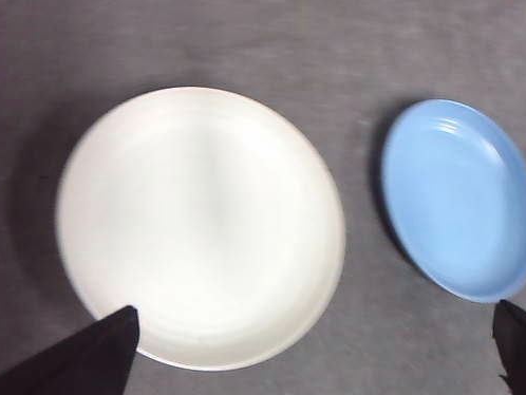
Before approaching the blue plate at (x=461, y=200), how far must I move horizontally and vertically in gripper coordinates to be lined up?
right by 14.4 centimeters, then down by 9.9 centimeters
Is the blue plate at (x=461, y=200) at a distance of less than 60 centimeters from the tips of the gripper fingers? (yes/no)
yes
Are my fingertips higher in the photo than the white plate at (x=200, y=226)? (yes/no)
no
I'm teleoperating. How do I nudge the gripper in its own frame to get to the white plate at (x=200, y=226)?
left by 8.9 centimeters, then down by 7.1 centimeters, then forward by 22.2 centimeters
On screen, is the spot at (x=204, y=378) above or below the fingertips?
below
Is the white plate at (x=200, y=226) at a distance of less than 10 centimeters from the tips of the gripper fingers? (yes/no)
no
